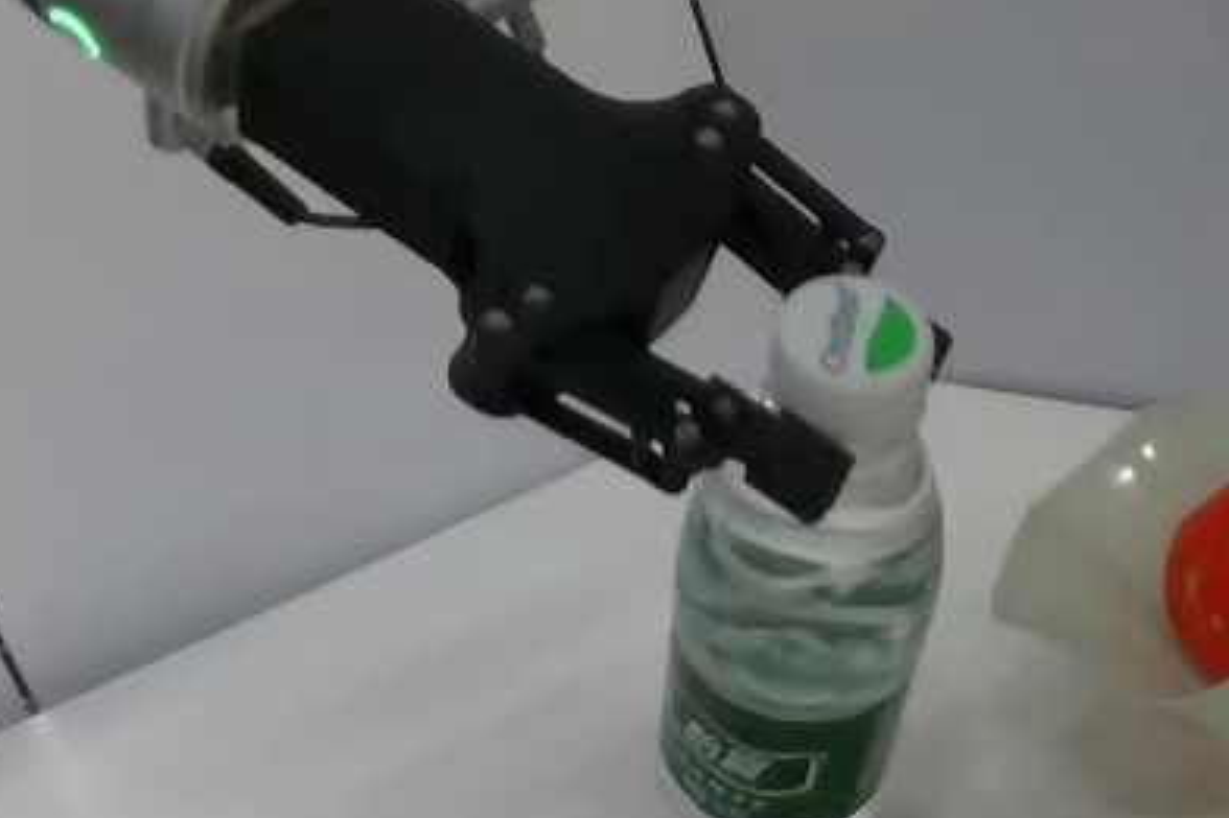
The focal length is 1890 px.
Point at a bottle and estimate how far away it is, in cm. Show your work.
Pixel: (801, 628)
Edges: (681, 551), (932, 607)
Apparent span = √((932 − 681)² + (607 − 551)²) = 257 px
Real span ≈ 5.7 cm
Distance = focal length × real span ÷ apparent span = 1890 × 5.7 ÷ 257 = 41.9 cm
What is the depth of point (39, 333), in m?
0.806
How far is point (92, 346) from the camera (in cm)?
81.7
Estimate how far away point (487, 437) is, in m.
0.910
